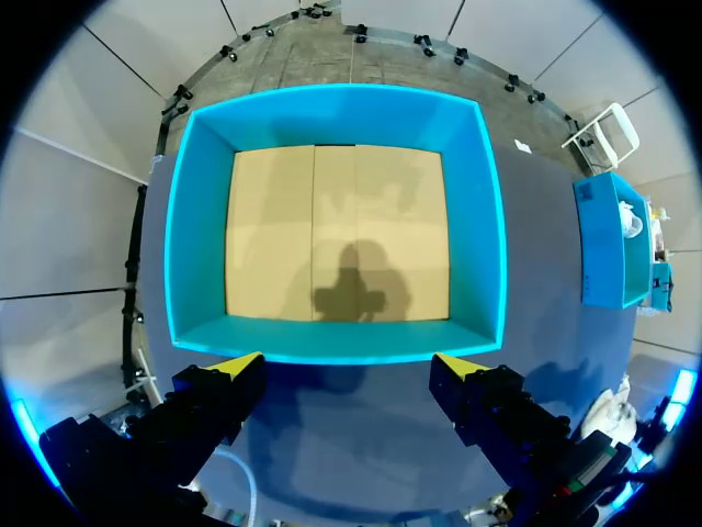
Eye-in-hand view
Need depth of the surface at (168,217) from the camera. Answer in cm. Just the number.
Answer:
20.5
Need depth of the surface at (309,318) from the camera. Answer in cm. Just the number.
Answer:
34.0
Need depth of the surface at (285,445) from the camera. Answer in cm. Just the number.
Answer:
34.2
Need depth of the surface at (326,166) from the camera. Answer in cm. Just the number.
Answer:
33.8
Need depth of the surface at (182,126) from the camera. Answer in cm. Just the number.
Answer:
105.6
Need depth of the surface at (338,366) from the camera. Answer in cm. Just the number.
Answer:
34.2
